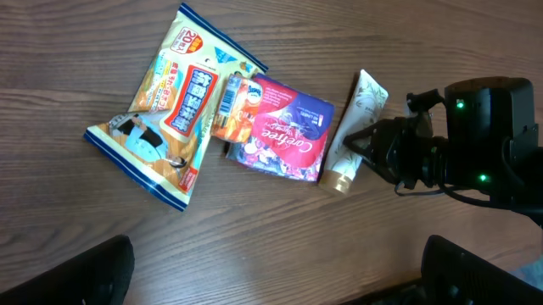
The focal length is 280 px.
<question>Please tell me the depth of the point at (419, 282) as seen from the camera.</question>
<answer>0.575m.</answer>
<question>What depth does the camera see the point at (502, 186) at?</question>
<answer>0.271m.</answer>
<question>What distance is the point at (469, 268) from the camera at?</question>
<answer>0.070m.</answer>
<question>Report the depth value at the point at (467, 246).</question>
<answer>0.636m.</answer>
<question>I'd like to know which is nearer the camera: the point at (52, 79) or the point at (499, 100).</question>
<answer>The point at (499, 100).</answer>
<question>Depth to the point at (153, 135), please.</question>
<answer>0.321m.</answer>
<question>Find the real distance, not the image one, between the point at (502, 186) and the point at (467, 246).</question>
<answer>0.466m.</answer>
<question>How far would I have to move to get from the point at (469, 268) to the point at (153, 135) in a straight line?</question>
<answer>0.318m.</answer>
